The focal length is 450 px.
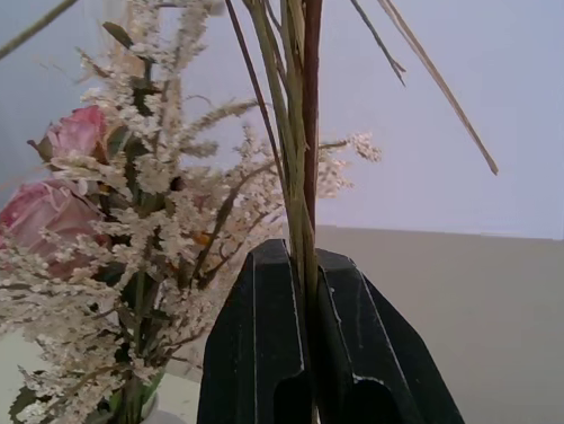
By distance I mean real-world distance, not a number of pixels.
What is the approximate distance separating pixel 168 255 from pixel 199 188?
0.098ft

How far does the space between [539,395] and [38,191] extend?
0.400 m

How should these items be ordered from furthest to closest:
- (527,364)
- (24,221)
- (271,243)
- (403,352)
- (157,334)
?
(527,364), (157,334), (24,221), (271,243), (403,352)

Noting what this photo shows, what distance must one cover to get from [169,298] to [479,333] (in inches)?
14.52

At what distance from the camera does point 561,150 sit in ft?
1.915

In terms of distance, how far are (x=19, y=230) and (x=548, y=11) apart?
60.3 cm

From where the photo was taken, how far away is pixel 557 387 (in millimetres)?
377

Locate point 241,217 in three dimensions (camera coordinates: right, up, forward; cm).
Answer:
(-1.8, -0.2, 19.5)

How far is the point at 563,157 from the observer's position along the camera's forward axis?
0.585 metres

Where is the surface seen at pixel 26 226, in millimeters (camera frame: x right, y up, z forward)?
(-95, -5, 161)

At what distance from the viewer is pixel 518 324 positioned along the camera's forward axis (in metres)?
0.460

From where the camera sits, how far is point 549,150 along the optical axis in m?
0.589

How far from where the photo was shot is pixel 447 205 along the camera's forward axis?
2.179 ft

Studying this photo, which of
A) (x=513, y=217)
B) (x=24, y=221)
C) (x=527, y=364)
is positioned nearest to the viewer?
(x=24, y=221)

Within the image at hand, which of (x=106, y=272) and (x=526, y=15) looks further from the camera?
(x=526, y=15)

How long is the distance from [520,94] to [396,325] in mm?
604

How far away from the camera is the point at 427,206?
2.216ft

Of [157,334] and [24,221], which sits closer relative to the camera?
[24,221]

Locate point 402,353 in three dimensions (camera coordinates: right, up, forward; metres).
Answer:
(0.018, -0.021, 0.066)

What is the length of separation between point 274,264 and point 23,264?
117 mm

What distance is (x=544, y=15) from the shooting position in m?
0.537

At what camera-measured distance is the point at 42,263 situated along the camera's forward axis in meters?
0.153

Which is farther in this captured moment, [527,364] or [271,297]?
[527,364]
